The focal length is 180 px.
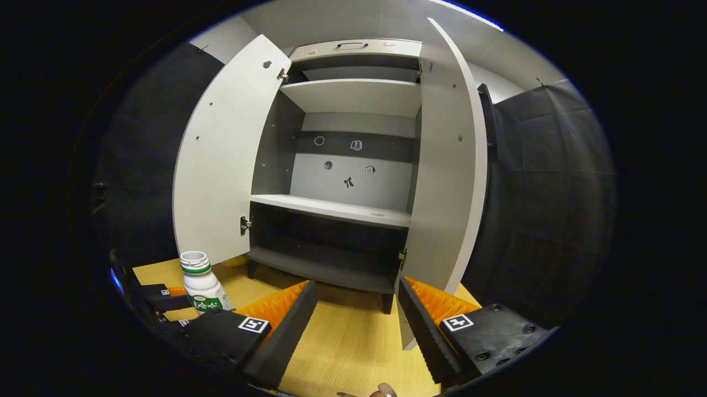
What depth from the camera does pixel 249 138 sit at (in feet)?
1.359

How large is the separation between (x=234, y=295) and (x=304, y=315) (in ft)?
1.669

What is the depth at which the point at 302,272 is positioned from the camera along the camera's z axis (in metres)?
0.475

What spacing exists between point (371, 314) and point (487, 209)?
3.177 ft

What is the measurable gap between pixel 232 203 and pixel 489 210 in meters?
1.271

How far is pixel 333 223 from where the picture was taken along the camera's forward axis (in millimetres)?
708

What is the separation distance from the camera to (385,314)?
444 millimetres

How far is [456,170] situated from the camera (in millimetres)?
190

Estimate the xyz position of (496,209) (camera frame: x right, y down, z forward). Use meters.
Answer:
(0.858, 0.043, 0.813)

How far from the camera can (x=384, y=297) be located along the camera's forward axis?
19.78 inches

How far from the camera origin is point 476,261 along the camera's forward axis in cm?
86.9

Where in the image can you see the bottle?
(202,286)

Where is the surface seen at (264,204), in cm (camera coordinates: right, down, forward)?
(-31.7, 0.7, 56.4)

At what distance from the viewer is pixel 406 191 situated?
0.647m

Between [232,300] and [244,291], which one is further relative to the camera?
[244,291]

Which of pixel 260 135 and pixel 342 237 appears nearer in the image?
pixel 260 135

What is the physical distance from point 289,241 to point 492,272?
3.659 feet

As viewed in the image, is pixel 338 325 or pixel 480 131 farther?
pixel 338 325
